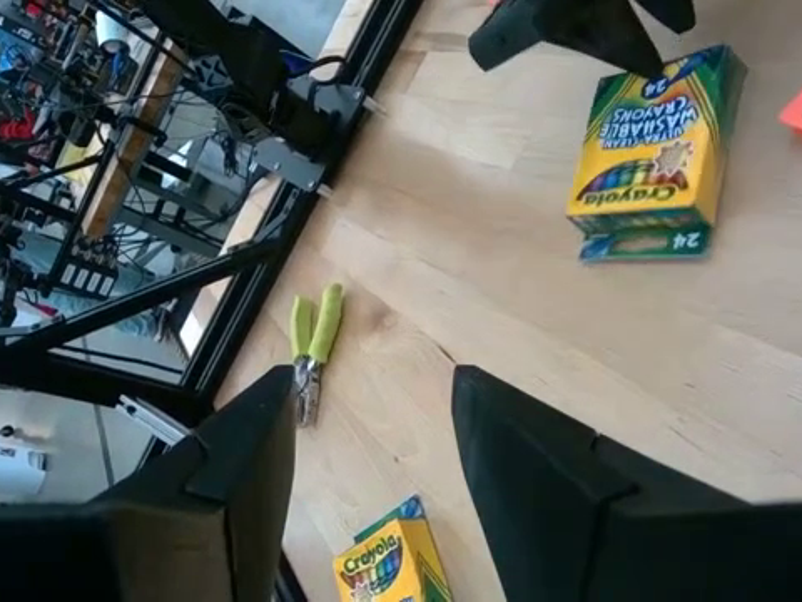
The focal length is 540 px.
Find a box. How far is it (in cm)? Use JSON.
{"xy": [642, 208], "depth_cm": 28.9}
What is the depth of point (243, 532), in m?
0.065
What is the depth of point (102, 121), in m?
1.782
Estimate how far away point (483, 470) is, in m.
0.091
